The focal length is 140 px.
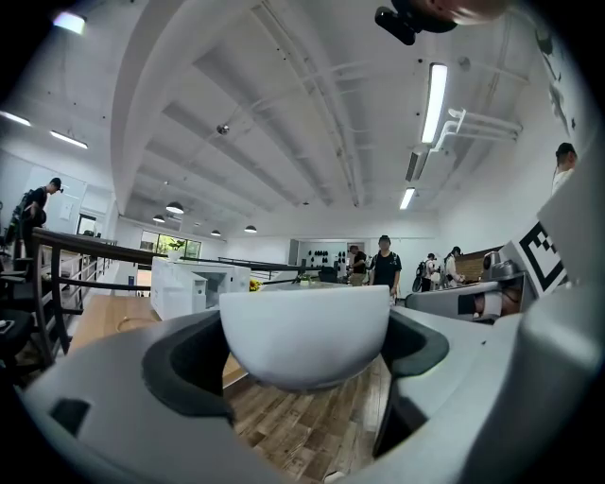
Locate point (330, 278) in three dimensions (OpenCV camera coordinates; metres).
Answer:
(0.659, 0.871, 3.349)

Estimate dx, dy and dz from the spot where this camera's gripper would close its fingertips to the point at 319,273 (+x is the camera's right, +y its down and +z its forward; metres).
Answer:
(0.385, 0.716, 3.329)

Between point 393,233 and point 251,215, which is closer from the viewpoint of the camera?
point 393,233

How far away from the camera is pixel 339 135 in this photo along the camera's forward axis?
217.0 cm

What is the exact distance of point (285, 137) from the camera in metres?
2.656

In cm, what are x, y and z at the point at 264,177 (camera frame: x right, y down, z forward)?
(-119.4, -201.0, 410.0)

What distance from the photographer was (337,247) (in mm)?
6793

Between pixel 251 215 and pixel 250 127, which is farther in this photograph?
pixel 251 215

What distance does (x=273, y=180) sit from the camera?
14.460 ft

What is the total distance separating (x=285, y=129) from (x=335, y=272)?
11.305ft

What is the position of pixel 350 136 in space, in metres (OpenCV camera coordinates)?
(0.868, -1.950, 2.208)

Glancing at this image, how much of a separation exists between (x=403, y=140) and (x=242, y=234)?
6684mm

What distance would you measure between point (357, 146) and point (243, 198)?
13.892 feet

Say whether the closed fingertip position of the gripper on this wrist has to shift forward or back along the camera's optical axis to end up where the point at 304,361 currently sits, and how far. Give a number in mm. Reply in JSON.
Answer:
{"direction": "back", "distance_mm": 53}

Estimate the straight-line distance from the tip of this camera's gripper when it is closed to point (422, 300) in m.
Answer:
0.129

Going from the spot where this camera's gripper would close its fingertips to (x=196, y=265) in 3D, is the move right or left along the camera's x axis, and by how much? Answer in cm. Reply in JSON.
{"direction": "left", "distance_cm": 47.6}

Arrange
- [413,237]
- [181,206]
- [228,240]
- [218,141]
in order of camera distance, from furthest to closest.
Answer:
[228,240]
[413,237]
[181,206]
[218,141]

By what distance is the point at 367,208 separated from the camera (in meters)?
5.004

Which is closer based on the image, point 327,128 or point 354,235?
point 327,128

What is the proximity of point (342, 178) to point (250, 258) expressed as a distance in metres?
5.045

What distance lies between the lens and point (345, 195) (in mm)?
4847

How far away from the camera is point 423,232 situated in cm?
405.3

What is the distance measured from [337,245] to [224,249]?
5.430 meters

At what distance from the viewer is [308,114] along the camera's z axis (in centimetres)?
203.4

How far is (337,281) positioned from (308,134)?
340.5 centimetres

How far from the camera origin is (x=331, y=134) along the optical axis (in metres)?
2.199

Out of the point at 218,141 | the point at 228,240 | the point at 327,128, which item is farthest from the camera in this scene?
the point at 228,240
